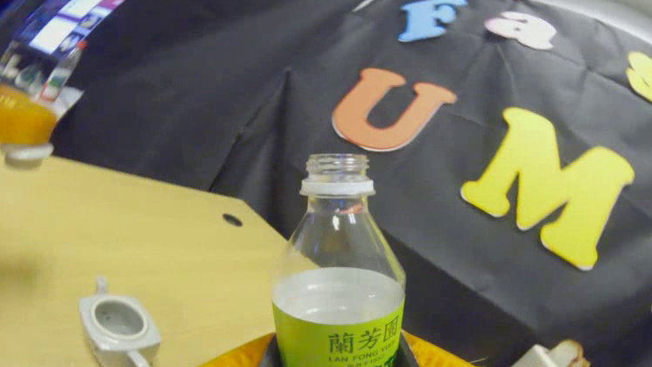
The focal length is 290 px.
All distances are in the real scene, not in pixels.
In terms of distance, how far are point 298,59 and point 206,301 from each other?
3.540 ft

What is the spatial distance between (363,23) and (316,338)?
133.4cm

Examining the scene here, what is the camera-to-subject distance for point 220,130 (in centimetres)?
99.2

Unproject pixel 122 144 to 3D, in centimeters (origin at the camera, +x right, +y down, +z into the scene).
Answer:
(-79.9, -19.8, 88.2)

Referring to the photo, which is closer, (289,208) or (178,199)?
(178,199)

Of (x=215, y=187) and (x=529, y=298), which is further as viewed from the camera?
(x=215, y=187)

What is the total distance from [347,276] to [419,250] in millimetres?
518

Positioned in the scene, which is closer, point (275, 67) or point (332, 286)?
point (332, 286)

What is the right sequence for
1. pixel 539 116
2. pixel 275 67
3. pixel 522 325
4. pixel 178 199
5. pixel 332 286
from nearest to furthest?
1. pixel 332 286
2. pixel 522 325
3. pixel 539 116
4. pixel 178 199
5. pixel 275 67

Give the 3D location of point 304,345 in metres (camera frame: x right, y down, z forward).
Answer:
(-0.010, 0.072, 0.094)

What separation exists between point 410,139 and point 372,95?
0.241 m

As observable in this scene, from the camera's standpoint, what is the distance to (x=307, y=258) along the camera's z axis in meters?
0.108

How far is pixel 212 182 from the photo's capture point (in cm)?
104.5

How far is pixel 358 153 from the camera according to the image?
0.764 meters

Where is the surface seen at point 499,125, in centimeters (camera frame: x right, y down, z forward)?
(42.3, -17.6, 58.8)

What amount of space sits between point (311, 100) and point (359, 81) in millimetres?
183

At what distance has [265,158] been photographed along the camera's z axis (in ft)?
3.257

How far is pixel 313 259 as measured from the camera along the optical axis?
10.7 cm

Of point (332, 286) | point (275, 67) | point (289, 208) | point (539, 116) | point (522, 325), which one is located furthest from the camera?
point (275, 67)

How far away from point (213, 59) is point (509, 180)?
100.6 centimetres

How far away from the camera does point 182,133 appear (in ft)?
2.976

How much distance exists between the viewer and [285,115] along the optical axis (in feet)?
3.244

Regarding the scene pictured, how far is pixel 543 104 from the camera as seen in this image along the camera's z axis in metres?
0.540
